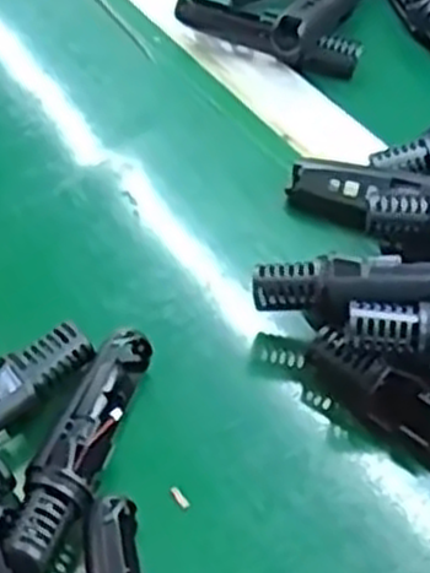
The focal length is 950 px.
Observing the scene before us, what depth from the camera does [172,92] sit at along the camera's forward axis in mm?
607

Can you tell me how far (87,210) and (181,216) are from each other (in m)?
0.052

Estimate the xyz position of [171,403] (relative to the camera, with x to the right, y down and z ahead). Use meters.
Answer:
(-0.021, 0.056, 0.455)

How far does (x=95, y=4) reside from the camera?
0.639m

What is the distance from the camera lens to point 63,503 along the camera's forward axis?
1.290 feet

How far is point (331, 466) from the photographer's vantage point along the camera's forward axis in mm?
430

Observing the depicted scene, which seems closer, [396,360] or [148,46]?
[396,360]

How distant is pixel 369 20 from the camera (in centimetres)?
65.3

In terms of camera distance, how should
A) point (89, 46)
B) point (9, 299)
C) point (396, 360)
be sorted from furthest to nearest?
point (89, 46) → point (9, 299) → point (396, 360)

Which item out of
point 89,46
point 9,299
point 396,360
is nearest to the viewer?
point 396,360

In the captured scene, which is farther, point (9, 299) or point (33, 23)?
point (33, 23)

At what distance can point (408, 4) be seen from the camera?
0.652 metres

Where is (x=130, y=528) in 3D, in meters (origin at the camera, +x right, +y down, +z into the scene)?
(-0.036, 0.103, 0.403)

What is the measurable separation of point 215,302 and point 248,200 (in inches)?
3.29

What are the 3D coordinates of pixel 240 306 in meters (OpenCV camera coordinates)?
(0.012, 0.010, 0.494)

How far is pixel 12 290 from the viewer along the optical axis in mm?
498

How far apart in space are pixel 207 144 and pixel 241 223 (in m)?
0.072

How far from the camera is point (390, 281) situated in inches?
17.05

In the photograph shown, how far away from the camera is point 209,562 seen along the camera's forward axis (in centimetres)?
40.2

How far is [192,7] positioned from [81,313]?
9.14 inches

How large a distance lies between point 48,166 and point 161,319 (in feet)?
0.431

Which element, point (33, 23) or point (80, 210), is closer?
point (80, 210)

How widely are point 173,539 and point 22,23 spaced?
0.392 m
